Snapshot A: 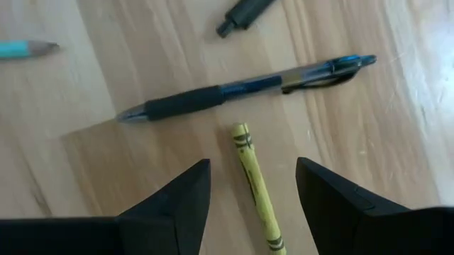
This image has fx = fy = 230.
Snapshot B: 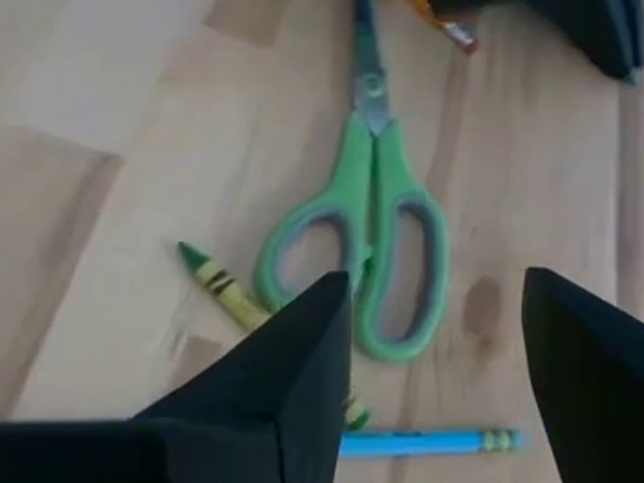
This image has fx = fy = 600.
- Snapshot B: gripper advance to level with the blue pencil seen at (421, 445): 73 millimeters
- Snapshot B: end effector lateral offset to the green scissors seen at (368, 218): 16 millimeters left
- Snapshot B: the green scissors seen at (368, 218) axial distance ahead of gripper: 127 millimeters
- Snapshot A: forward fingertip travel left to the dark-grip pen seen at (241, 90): 26 millimeters
